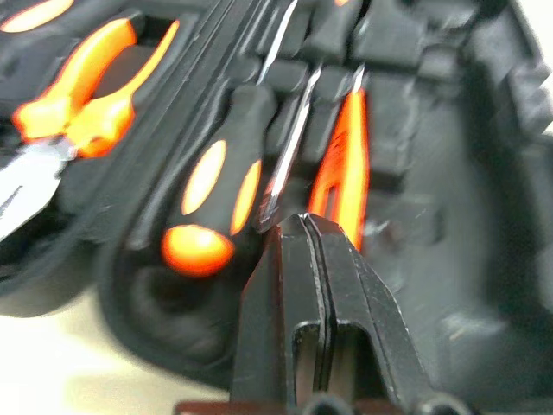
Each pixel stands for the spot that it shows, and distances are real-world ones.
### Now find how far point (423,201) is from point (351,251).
7.9 centimetres

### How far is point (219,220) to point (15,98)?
11.0 centimetres

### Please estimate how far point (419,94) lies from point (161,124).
12.2 centimetres

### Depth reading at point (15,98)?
14.1 centimetres

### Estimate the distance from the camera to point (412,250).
12.3 centimetres

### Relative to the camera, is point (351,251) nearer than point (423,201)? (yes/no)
Yes

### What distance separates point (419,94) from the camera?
16.6 centimetres

